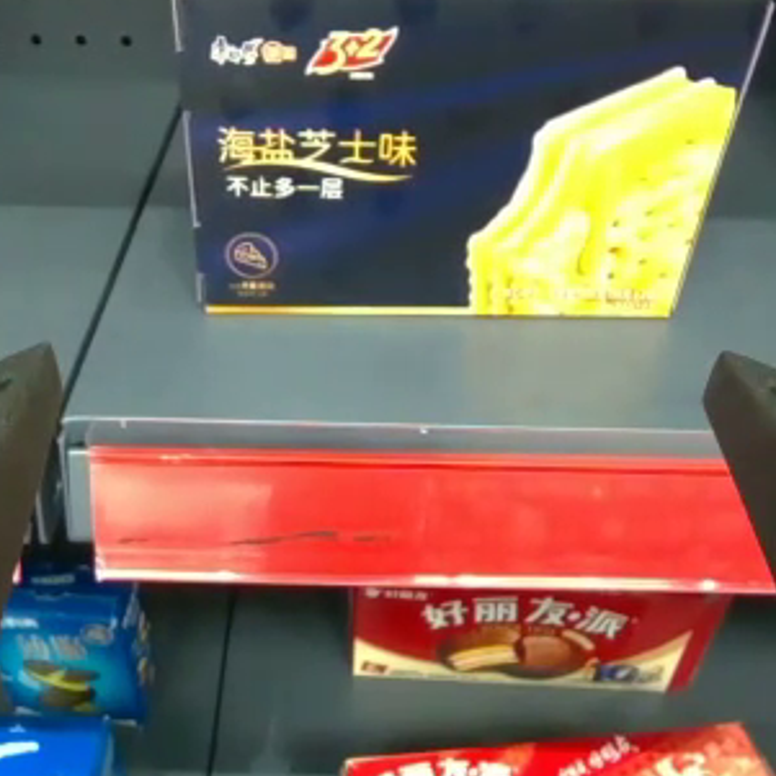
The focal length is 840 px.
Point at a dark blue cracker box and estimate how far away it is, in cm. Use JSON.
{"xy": [70, 648], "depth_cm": 57.3}
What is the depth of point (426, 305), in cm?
29.3
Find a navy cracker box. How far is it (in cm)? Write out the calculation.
Location: (462, 114)
Edge pixels: (187, 133), (726, 140)
Apparent size = sqrt((726 - 187)^2 + (140 - 133)^2) = 539 px
True size: about 16.5 cm
Depth = focal length * true size / apparent size = 840 * 16.5 / 539 = 25.7 cm
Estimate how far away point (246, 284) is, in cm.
28.9
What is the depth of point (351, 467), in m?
0.247
